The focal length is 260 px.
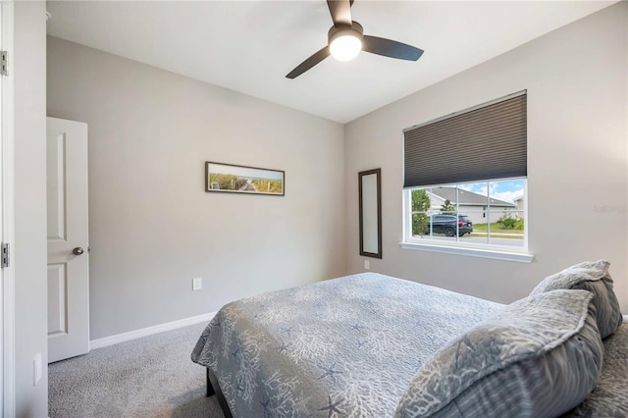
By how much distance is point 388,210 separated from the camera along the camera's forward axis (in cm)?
336

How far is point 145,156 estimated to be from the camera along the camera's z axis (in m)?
2.47

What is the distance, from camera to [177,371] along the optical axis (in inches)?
76.2

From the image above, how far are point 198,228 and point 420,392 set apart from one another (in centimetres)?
263

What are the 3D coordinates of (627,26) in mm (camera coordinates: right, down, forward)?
(2154, -1250, 1752)

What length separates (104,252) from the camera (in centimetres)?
228

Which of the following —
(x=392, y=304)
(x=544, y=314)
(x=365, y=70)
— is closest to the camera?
(x=544, y=314)

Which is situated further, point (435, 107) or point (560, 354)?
point (435, 107)

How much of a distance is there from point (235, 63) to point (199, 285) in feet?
7.55

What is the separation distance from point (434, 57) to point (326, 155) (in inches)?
72.9

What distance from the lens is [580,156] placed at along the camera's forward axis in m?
1.95

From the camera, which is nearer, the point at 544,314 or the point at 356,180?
the point at 544,314

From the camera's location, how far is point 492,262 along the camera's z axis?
7.93 feet

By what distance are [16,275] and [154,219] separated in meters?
1.36

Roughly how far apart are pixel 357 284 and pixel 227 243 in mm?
1652

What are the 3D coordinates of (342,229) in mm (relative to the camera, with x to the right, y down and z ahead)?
(457, 317, 4023)

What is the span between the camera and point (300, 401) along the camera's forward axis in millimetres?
835

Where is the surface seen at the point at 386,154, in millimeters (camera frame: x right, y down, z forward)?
(957, -722, 3383)

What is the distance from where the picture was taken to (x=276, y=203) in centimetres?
333

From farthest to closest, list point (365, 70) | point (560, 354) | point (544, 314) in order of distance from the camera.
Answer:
point (365, 70) > point (544, 314) > point (560, 354)

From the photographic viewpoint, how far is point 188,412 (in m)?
1.54

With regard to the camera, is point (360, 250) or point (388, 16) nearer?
point (388, 16)

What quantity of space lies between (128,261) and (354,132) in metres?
3.23
